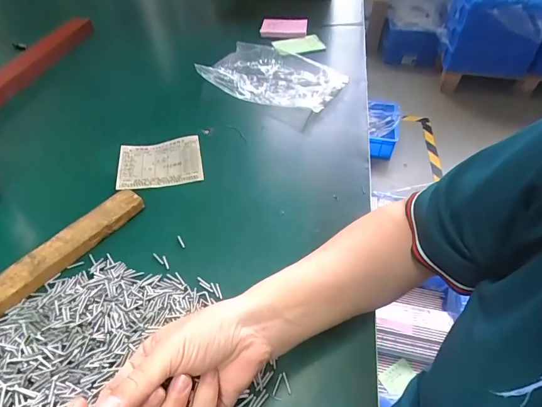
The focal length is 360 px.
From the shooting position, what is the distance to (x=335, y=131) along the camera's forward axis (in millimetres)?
532

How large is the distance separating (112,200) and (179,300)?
15.7 centimetres

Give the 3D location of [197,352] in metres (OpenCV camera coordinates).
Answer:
(-0.048, 0.096, 0.230)

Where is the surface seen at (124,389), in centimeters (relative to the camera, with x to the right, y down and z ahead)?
(-8.5, 10.7, 20.5)

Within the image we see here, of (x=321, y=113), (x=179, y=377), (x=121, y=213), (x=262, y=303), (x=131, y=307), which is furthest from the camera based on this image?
(x=321, y=113)

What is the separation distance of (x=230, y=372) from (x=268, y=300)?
0.056 meters

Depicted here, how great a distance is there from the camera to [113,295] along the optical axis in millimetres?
342

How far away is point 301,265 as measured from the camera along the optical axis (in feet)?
1.002

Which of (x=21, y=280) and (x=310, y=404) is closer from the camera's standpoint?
(x=310, y=404)

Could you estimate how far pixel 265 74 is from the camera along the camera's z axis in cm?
63.1

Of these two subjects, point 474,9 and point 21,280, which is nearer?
point 21,280

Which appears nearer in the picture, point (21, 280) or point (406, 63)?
point (21, 280)

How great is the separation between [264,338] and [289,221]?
178 millimetres

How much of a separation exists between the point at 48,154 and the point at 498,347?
79.0cm

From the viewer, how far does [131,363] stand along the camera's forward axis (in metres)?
0.242

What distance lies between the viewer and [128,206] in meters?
0.408

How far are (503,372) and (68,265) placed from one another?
387 millimetres

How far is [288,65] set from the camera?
630 millimetres

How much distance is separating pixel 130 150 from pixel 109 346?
0.277 metres

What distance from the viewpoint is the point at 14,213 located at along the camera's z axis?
18.93 inches

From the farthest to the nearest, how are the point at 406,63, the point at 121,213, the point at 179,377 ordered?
1. the point at 406,63
2. the point at 121,213
3. the point at 179,377

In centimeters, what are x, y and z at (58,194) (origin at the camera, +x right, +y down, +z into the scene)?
(-44.4, -1.9, 74.4)

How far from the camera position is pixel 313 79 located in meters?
0.604
